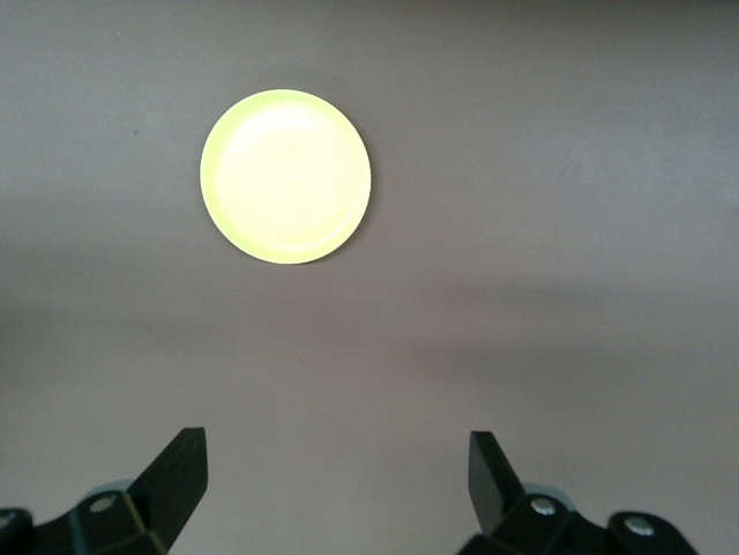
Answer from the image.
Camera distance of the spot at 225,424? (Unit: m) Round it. 0.56 metres
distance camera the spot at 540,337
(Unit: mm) 539 millimetres
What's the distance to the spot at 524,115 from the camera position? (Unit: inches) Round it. 19 inches
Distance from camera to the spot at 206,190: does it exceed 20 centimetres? yes
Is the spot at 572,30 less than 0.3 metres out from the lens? no
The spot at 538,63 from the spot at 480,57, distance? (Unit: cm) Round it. 6 centimetres
